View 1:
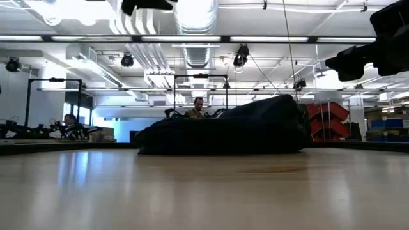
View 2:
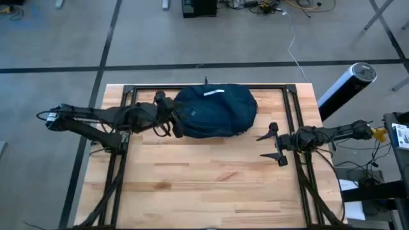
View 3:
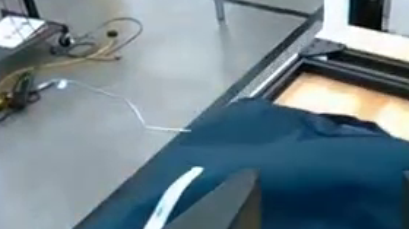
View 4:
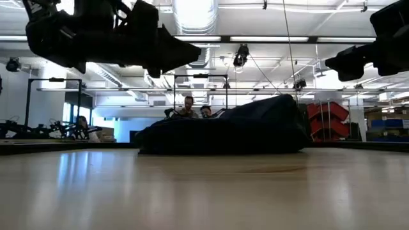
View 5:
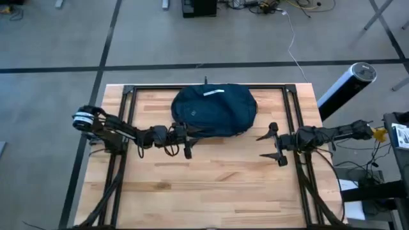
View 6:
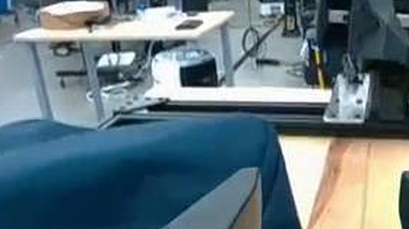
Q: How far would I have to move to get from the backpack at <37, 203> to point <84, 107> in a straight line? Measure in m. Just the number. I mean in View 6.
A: 3.60
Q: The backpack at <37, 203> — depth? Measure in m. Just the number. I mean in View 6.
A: 0.29
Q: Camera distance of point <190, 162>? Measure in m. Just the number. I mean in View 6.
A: 0.30
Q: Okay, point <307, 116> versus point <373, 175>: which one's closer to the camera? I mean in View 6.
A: point <373, 175>
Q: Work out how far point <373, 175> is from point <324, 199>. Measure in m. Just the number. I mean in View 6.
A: 0.07
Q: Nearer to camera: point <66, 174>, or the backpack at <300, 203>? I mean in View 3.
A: backpack at <300, 203>
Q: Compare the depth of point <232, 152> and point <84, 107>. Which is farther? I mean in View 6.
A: point <84, 107>
